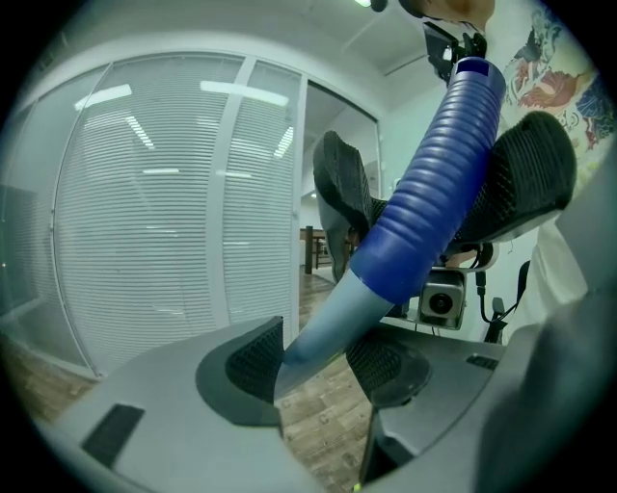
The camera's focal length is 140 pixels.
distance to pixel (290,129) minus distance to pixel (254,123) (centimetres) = 12
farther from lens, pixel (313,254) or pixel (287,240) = pixel (313,254)
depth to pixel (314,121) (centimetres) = 269
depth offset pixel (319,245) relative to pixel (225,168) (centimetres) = 395
